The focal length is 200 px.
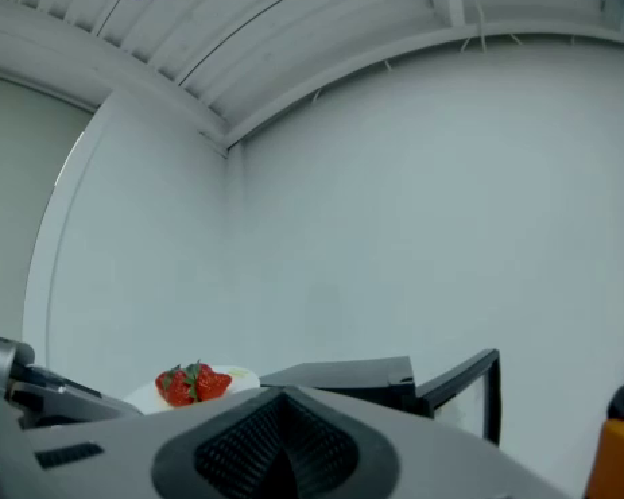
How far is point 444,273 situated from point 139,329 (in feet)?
4.422

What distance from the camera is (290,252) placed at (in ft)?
3.698

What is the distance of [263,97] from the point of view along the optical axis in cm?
142.9

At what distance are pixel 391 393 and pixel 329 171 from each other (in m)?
1.144

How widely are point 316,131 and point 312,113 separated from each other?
0.221m

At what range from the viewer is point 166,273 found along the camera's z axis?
0.870 m

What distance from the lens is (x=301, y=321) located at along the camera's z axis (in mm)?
981

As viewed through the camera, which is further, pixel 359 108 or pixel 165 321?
pixel 359 108

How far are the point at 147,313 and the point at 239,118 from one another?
1.601 meters

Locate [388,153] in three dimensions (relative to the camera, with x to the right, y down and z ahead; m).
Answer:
(0.424, -0.531, 1.076)

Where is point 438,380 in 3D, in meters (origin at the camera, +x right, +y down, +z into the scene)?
(0.222, 0.211, 0.277)

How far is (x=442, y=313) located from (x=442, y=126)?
0.982 meters

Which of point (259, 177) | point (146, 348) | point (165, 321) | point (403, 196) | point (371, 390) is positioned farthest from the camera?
point (259, 177)

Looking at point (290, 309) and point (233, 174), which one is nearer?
point (290, 309)

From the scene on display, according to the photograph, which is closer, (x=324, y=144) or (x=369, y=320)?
(x=369, y=320)

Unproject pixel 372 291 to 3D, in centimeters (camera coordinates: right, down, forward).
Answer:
(27.7, 18.6, 89.9)

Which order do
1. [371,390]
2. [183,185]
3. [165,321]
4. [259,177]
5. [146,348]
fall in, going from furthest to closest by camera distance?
1. [259,177]
2. [183,185]
3. [165,321]
4. [146,348]
5. [371,390]

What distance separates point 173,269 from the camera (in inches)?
35.91

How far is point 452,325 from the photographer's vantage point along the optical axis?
0.727 m

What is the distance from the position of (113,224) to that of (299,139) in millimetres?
1251

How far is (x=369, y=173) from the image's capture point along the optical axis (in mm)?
1086

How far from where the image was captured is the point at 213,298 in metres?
1.081

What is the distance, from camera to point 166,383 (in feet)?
0.470
